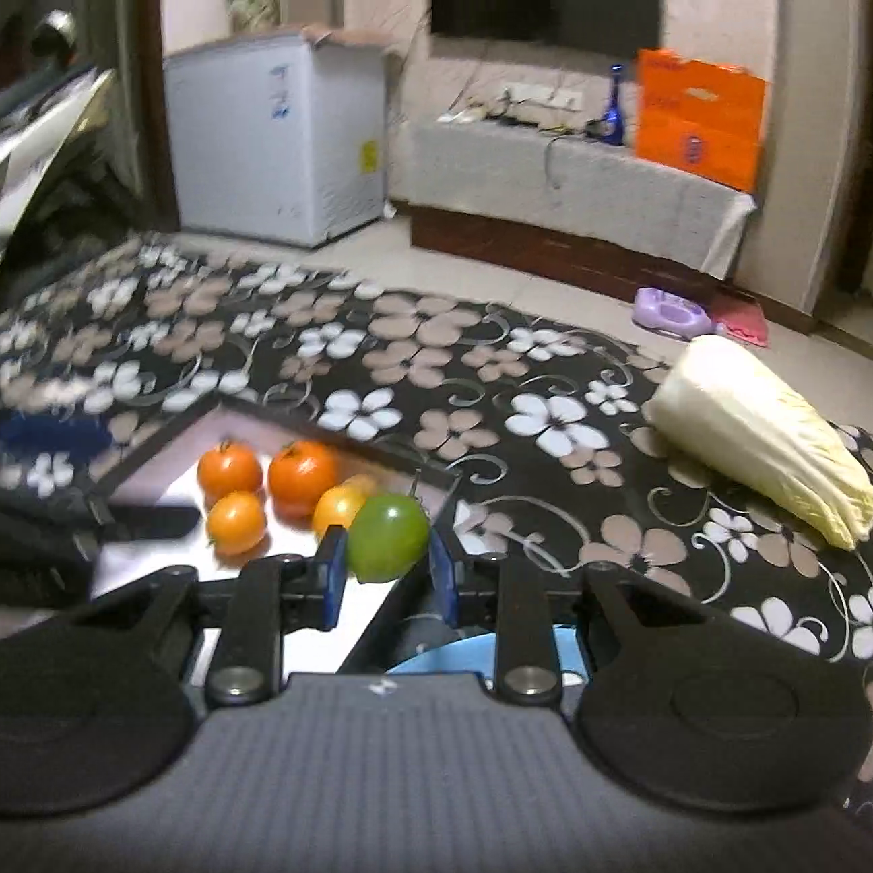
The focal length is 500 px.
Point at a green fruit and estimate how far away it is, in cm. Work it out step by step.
Pixel: (390, 530)
Opposite edges: (388, 494), (388, 581)
Apparent size = 581 - 494 = 87 px
True size: about 2.5 cm
Depth = focal length * true size / apparent size = 500 * 2.5 / 87 = 14.4 cm
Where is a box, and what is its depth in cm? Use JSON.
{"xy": [700, 114], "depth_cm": 107.6}
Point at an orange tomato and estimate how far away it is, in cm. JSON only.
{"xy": [236, 524], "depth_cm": 24.5}
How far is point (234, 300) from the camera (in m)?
0.517
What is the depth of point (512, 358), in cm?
42.7
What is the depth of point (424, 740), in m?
0.046
